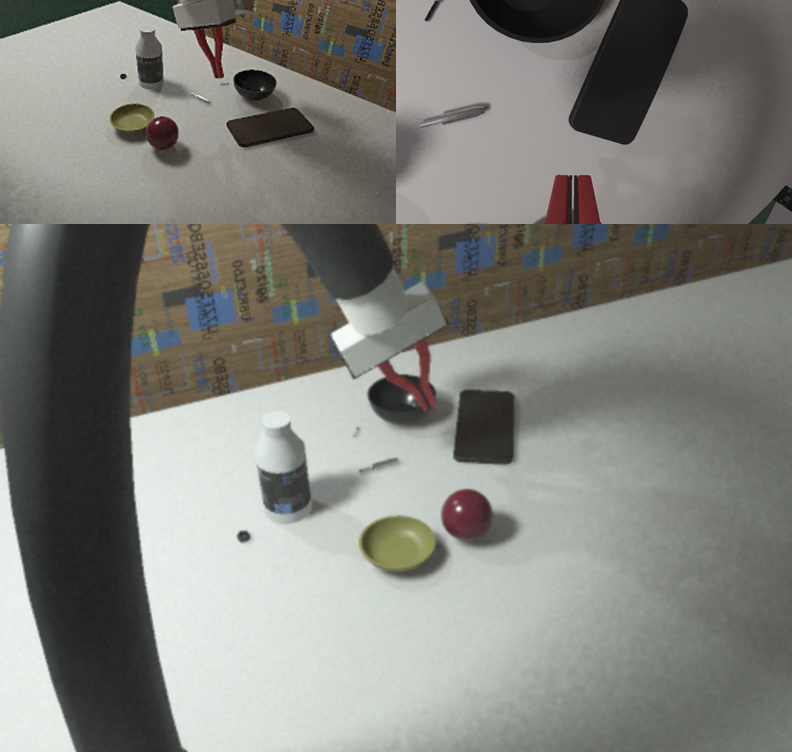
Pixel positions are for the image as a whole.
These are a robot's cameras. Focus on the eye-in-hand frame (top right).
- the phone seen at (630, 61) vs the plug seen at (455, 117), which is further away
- It's the phone.
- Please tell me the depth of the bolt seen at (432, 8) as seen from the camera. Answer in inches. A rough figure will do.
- It's about 5 inches away.
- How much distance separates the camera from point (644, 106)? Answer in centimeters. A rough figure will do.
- It's roughly 22 centimeters from the lens.
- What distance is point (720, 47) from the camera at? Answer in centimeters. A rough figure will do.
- The camera is 26 centimeters from point (720, 47).
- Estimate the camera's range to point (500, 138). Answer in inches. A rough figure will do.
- The depth is 7 inches.
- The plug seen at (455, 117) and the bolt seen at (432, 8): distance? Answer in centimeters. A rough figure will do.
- ~8 centimeters
